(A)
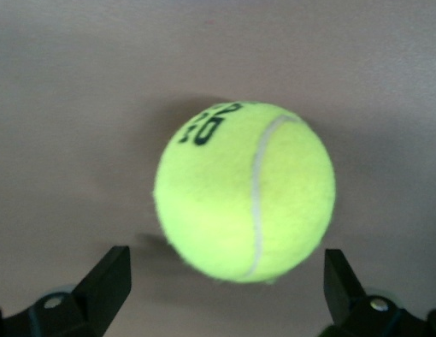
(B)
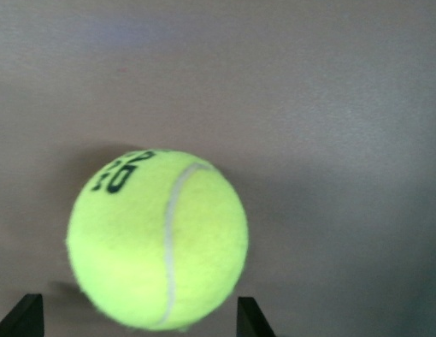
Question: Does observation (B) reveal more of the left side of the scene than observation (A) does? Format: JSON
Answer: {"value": "no"}

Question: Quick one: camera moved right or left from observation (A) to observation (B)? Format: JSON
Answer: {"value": "right"}

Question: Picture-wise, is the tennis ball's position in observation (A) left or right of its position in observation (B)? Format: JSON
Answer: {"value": "right"}

